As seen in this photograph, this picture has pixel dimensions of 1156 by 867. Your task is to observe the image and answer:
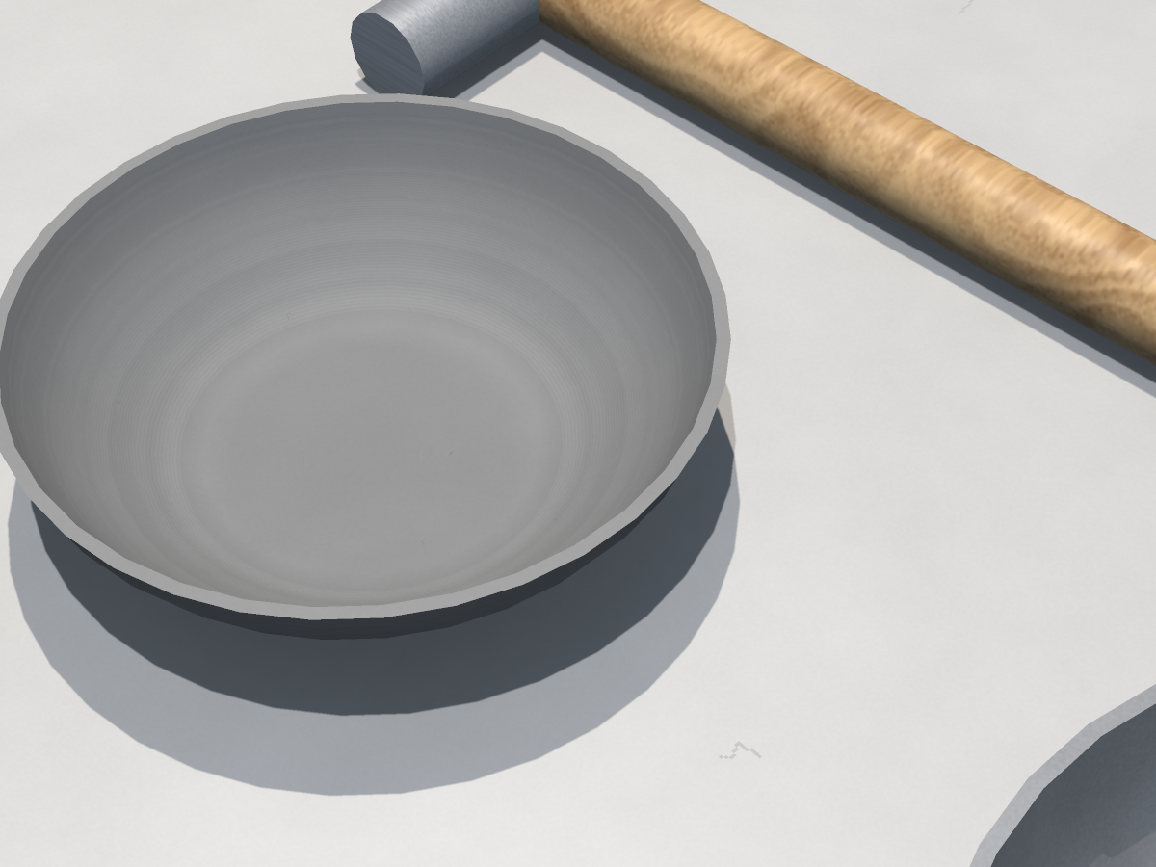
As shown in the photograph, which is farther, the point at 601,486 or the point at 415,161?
the point at 415,161

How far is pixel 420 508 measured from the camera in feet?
1.537

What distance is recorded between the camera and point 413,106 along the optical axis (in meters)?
0.505

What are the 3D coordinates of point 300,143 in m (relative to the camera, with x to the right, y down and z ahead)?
(-0.064, -0.067, 0.507)

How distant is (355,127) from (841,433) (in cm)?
13.3

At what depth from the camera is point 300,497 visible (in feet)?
1.543

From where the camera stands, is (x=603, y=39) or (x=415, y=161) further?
(x=603, y=39)

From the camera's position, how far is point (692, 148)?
55.5 centimetres

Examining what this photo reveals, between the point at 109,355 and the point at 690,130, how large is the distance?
165mm

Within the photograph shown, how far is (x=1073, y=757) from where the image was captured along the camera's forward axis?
356mm

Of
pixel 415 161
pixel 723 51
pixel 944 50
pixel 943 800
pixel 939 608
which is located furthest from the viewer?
pixel 944 50

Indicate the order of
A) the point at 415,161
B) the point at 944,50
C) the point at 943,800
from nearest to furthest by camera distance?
the point at 943,800 < the point at 415,161 < the point at 944,50

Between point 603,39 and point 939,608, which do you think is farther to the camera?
point 603,39

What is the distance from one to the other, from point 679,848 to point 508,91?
232mm

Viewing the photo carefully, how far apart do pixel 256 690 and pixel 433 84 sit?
185 millimetres

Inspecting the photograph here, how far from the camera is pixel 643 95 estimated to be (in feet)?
1.870

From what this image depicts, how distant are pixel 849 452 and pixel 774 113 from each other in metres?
0.098

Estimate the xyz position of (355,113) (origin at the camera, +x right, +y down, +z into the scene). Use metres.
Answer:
(-0.051, -0.074, 0.505)

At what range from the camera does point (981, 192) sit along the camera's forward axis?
0.508m

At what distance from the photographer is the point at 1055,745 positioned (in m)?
0.432

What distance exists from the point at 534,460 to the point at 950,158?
12.6 cm

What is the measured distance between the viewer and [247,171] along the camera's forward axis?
0.505 metres

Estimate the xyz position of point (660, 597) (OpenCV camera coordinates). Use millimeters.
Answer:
(17, 34, 457)
